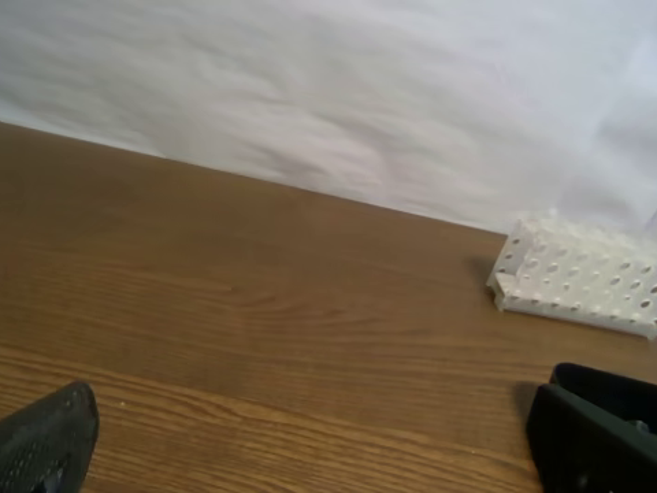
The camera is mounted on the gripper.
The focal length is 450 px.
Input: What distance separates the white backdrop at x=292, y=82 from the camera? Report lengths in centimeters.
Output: Looks like 56.9 cm.
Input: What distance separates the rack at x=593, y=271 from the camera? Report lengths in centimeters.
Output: Looks like 45.2 cm.
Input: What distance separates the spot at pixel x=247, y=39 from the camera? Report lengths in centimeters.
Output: Looks like 54.7 cm.
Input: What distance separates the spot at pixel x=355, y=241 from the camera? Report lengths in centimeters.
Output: Looks like 53.5 cm.
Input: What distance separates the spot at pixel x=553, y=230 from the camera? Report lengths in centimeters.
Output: Looks like 45.5 cm.
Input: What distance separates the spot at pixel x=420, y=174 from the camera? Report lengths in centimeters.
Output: Looks like 61.6 cm.
